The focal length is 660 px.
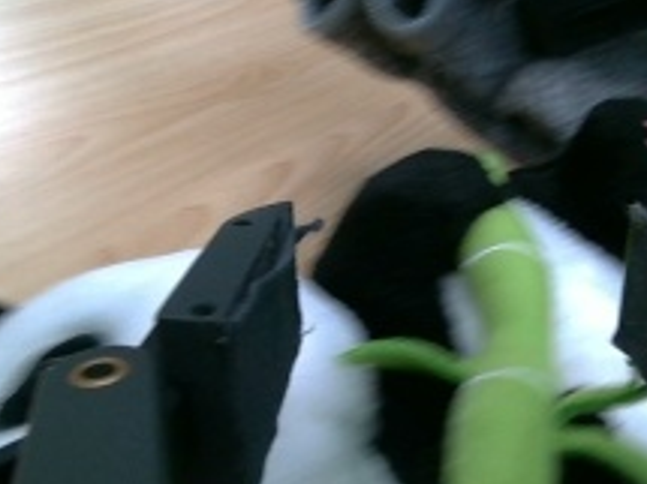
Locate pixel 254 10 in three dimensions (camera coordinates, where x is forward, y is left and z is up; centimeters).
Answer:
(39.5, 4.0, 13.8)

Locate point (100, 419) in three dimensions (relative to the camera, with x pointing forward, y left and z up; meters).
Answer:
(0.061, 0.020, -0.016)

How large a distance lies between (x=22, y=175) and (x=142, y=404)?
0.250 m

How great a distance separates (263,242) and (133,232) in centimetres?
19.7

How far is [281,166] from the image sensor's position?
1.025ft

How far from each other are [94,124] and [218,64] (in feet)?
0.253

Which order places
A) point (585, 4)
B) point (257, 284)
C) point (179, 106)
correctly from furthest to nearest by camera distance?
point (179, 106) > point (585, 4) > point (257, 284)

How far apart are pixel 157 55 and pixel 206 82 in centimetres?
3.1

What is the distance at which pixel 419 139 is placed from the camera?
342mm

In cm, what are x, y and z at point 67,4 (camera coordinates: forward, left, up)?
(36.6, 13.5, 12.7)

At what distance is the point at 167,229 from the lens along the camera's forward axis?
0.911 ft

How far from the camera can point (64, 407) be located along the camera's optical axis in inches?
2.47

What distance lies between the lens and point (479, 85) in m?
0.237

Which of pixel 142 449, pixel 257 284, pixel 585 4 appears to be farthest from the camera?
pixel 585 4

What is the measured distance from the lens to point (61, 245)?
0.265 m

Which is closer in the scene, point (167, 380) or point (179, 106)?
point (167, 380)

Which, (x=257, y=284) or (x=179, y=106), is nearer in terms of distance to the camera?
(x=257, y=284)

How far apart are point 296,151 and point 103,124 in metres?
0.088

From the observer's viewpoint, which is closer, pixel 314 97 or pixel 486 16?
pixel 486 16

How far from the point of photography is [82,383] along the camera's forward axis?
0.066 metres

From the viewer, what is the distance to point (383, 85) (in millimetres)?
369

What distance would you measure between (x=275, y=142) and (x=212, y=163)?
34 mm

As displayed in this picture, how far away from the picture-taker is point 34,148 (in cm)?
29.5
